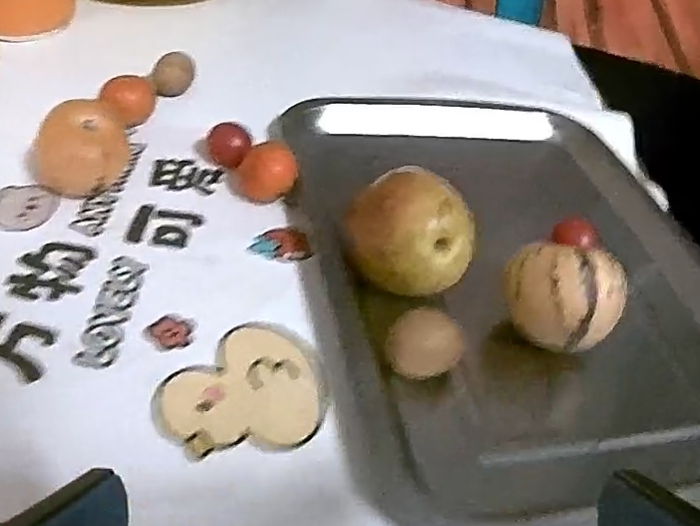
Input: In image pixels, stepping by dx = x of the striped round fruit seen at 563,295 minus x of the small red fruit seen at 225,143 moves you which way, right or left?
Output: right
Input: With x counting up from the image's left edge, would assigning the small red fruit seen at 225,143's x to the striped round fruit seen at 563,295 by mistake give an x that is too large or too small?
Output: too small
